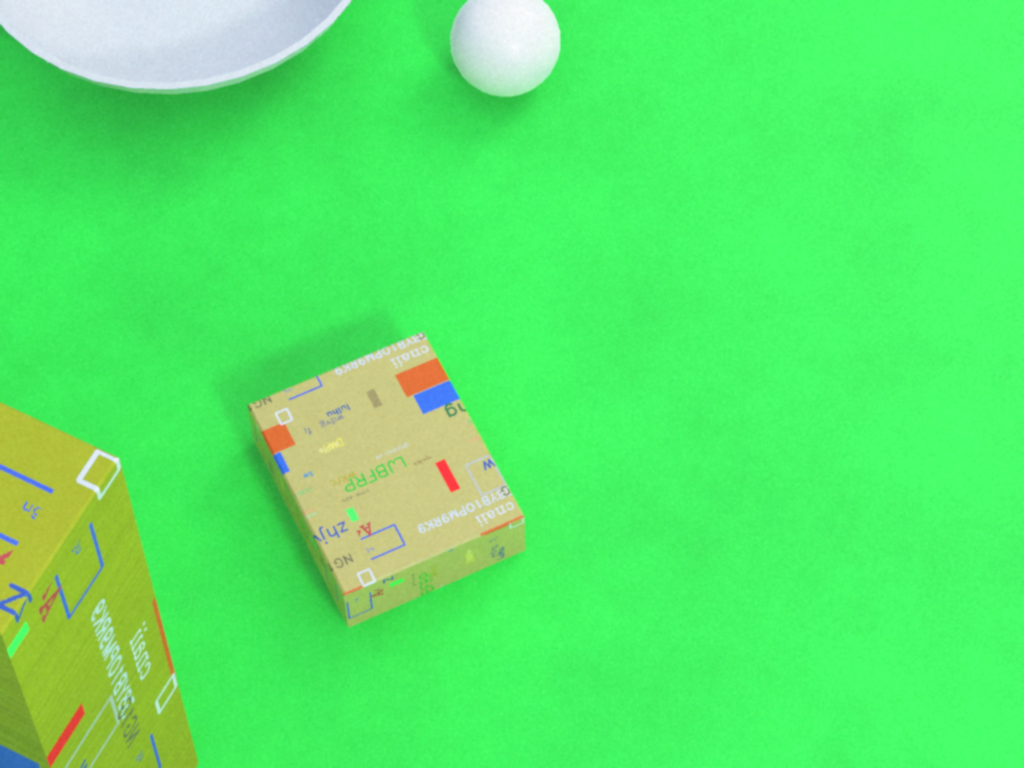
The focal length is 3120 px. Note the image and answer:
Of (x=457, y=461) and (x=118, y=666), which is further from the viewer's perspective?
(x=457, y=461)

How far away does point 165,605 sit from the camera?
1119mm

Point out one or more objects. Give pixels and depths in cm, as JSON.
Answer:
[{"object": "box", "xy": [387, 478], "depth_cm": 111.2}]

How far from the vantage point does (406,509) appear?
3.626ft

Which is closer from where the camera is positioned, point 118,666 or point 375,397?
point 118,666

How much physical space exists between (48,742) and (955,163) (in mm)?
455

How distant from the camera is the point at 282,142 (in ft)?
3.993

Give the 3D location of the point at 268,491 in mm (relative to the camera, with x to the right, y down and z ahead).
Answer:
(-89, 39, 1141)

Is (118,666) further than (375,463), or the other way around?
(375,463)

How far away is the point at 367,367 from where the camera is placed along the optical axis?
113.4 centimetres

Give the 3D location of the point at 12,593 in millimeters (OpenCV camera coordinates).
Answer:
(-139, 58, 871)

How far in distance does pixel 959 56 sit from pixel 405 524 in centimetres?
30.8

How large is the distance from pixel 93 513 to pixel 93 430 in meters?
0.266

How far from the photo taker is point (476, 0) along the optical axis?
120.2cm

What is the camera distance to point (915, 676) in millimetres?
1101

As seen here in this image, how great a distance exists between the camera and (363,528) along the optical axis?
110.2 centimetres

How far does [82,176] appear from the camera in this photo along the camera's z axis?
1211 millimetres
